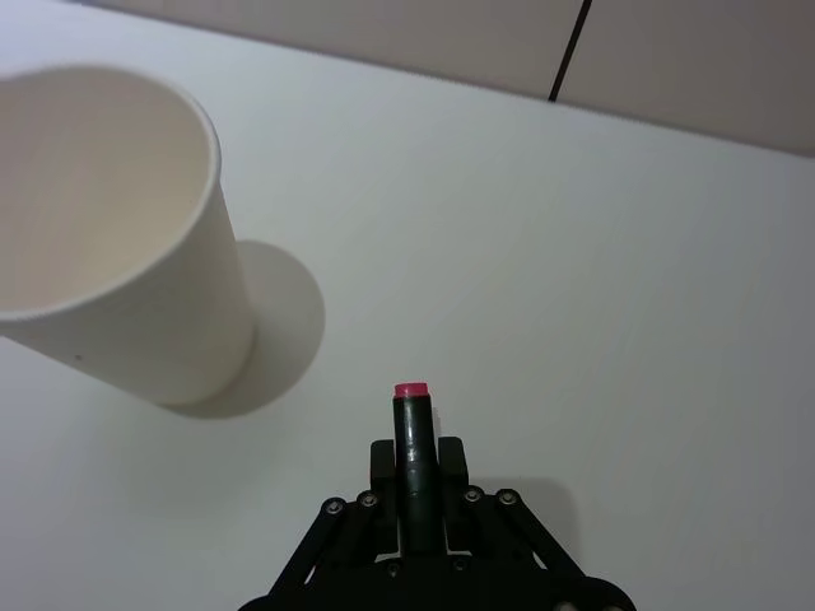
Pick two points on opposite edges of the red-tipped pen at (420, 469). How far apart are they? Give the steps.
True size ~ 1.3 cm
Edge pixels: (396, 471), (437, 468)
Size in the image = sqrt((437 - 396)**2 + (471 - 468)**2) = 41 px
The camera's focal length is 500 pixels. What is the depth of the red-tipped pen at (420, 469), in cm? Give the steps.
Depth = focal length * true size / size in the image = 500 * 1.3 / 41 = 15.9 cm
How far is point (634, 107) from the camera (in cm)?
31.6
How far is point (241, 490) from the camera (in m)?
0.212
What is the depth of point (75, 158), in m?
0.170
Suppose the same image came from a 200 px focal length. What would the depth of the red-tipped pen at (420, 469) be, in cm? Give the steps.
Depth = focal length * true size / size in the image = 200 * 1.3 / 41 = 6.3 cm
